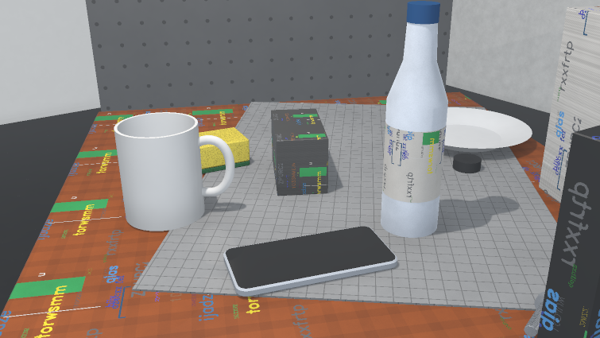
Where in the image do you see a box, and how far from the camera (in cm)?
[299, 152], 67.9 cm

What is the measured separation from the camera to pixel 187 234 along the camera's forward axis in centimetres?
61.6

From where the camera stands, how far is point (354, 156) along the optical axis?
81.3 centimetres

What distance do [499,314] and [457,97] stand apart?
2.162 feet

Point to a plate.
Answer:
[482, 130]

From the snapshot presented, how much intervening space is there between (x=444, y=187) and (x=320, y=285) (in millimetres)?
260

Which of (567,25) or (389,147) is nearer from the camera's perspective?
(389,147)

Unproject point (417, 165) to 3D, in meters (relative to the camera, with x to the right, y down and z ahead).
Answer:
(0.115, -0.004, 0.572)

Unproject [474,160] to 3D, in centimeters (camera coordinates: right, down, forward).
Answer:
(22.6, -1.1, 75.9)

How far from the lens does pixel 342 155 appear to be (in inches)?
32.13

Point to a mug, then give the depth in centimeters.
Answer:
[165,169], 59.8 centimeters

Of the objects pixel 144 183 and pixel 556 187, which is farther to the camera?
pixel 556 187

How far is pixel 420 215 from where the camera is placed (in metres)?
0.59

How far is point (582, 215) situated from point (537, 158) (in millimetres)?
467

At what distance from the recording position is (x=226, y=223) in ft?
2.09

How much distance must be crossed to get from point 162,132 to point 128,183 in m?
0.08

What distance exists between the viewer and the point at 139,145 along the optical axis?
0.59m

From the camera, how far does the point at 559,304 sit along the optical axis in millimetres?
395

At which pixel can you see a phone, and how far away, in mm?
(307, 260), 551 mm

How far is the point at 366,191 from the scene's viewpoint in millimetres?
708

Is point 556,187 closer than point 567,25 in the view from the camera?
No
